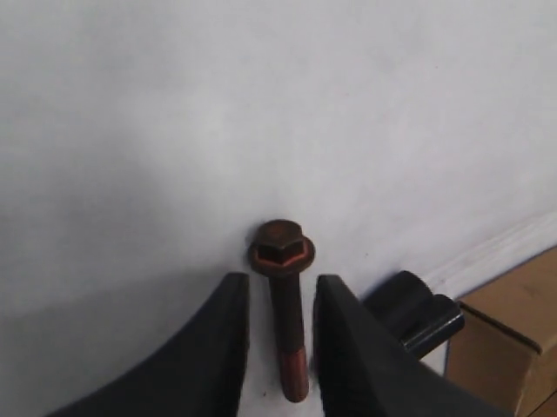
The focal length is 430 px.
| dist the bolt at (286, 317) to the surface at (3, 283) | 76 millimetres. |
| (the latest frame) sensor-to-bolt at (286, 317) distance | 134 millimetres. |
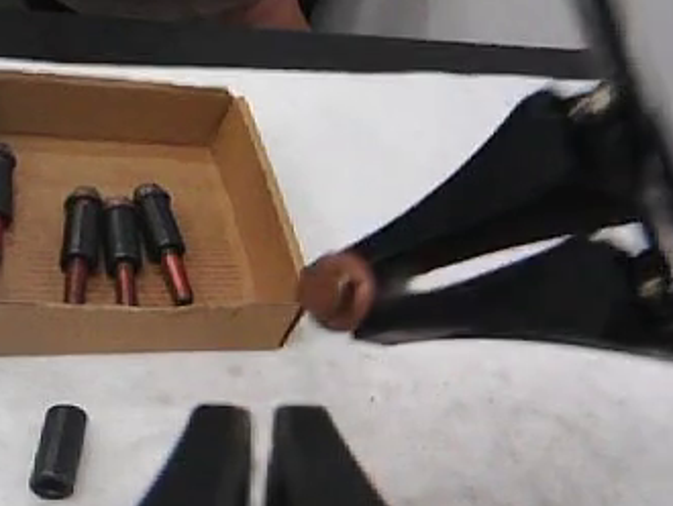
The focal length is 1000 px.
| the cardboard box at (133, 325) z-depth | 436 millimetres. |
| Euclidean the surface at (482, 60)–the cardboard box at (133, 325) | 425 millimetres. |
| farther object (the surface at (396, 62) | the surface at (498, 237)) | The surface at (396, 62). |
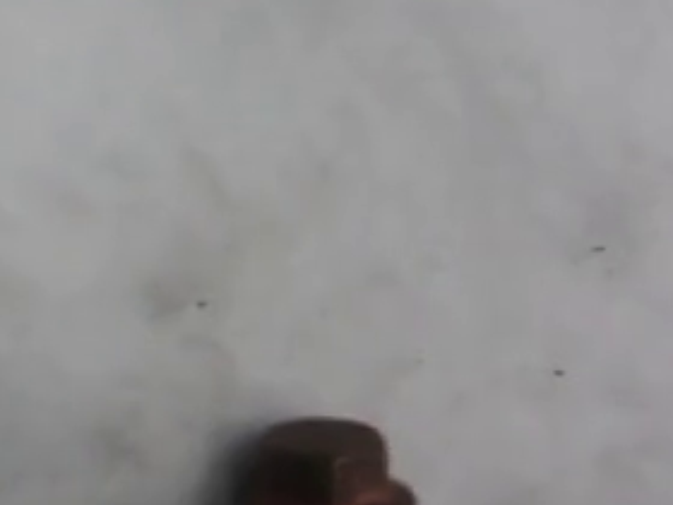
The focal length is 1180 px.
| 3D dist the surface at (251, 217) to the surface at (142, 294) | 15 millimetres. |
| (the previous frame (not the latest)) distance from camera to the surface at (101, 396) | 433 millimetres. |
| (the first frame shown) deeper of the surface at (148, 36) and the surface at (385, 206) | The surface at (385, 206). |
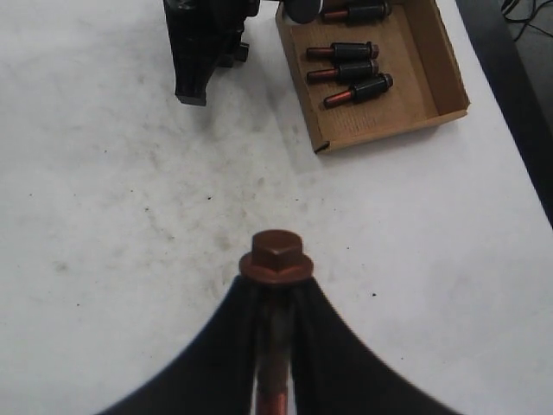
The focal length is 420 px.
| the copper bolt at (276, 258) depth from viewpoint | 107 millimetres. |
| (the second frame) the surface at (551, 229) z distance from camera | 230 millimetres. |
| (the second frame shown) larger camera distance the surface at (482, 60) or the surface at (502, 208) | The surface at (482, 60). |
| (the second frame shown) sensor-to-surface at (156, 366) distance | 454 millimetres. |
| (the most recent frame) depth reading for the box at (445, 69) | 430 millimetres. |
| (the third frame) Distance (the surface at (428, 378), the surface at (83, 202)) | 49 millimetres. |
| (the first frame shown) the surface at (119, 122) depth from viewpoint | 101 millimetres. |
